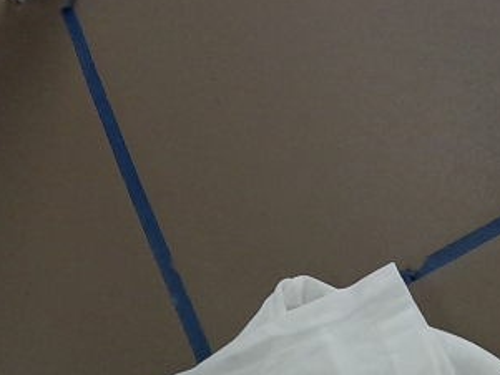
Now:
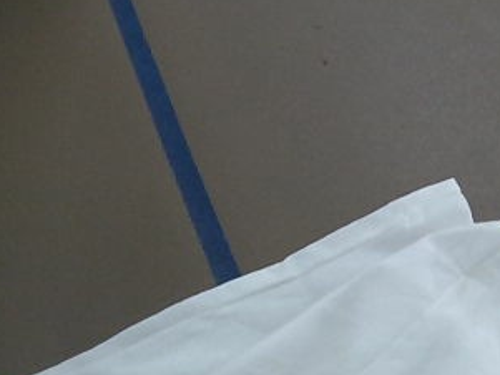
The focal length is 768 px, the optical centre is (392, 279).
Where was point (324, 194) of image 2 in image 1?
[215, 186]
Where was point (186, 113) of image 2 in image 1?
[132, 144]
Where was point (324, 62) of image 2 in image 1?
[217, 101]
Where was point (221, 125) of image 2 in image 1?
[153, 149]
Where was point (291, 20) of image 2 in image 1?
[197, 75]
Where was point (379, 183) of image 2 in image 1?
[248, 175]
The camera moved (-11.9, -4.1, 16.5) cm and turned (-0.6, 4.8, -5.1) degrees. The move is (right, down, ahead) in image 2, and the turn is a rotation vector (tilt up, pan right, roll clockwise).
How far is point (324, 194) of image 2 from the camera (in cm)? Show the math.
Same point in image 1: (215, 186)
Lens distortion: small
Corrected for the turn = (215, 186) rotated by (0.6, -4.8, 5.1) degrees = (155, 157)
Parallax in x = 155 - 324 = -169 px
Pixels from centre = 155 - 392 = -237 px
Depth = (focal length * move right - pixels from centre * move ahead) / parallax = (768 * (-11.9) - (-237) * 16.5) / (-169) = (-9139.2 - (-3910.5)) / (-169) = -5228.7 / (-169) = 30.9 cm
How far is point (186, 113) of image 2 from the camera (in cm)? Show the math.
Same point in image 1: (132, 144)
Lens distortion: small
Corrected for the turn = (132, 144) rotated by (0.6, -4.8, 5.1) degrees = (72, 105)
Parallax in x = 72 - 186 = -114 px
Pixels from centre = 72 - 392 = -320 px
Depth = (focal length * move right - pixels from centre * move ahead) / parallax = (768 * (-11.9) - (-320) * 16.5) / (-114) = (-9139.2 - (-5280)) / (-114) = -3859.2 / (-114) = 33.9 cm
